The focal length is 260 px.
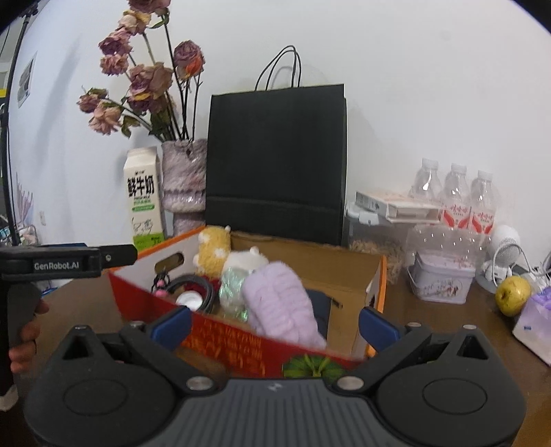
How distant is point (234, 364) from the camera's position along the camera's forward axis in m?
0.225

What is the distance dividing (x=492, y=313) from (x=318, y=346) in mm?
337

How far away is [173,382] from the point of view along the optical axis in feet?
0.180

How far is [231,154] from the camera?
1.393ft

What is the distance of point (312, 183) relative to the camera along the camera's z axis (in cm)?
38.8

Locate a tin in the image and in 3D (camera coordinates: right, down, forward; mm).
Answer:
[442,281], at (260, 53, 340)

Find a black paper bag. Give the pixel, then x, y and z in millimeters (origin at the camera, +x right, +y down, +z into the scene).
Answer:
(275, 161), at (-2, -141, 401)

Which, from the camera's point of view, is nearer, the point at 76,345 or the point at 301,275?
the point at 76,345

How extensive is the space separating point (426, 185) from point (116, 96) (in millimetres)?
889

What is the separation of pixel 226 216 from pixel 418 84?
45.7 centimetres

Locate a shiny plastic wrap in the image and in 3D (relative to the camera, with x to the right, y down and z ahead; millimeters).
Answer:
(232,292), at (-53, 54, 299)

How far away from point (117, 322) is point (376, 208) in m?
0.408

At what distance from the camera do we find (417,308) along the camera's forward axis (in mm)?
339

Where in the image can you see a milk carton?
(144,199)

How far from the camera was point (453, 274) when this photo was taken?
332 millimetres

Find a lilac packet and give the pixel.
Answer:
(537, 323)

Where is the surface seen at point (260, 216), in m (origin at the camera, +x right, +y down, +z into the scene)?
(-0.028, -0.054, 0.437)

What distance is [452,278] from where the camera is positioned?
33.3 cm

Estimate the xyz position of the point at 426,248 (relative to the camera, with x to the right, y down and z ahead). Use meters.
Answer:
(0.268, 0.002, 0.404)

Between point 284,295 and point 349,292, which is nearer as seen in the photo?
point 284,295

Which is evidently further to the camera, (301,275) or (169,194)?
(169,194)

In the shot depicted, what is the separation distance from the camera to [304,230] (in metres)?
0.415

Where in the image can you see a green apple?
[513, 295]
